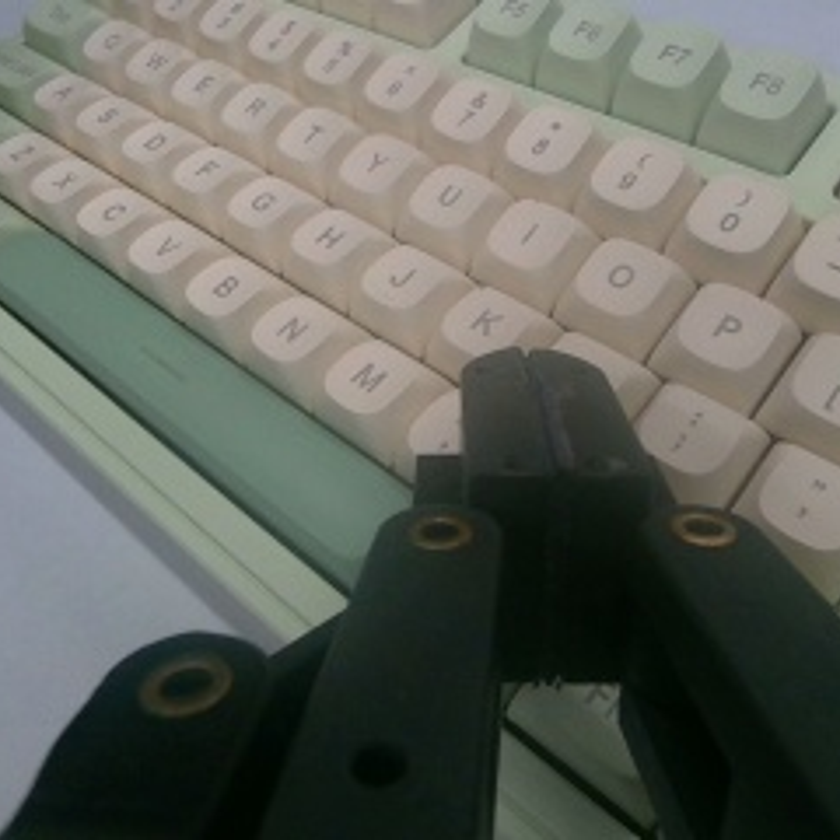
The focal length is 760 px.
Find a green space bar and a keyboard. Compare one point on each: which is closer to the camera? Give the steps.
Green space bar: pixel (309, 488), depth ≈ 11.8 cm
Keyboard: pixel (229, 208), depth ≈ 15.1 cm
Depths: 11.8 < 15.1
Answer: green space bar
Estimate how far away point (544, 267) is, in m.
0.129
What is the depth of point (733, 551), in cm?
7.0
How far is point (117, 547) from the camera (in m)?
0.148
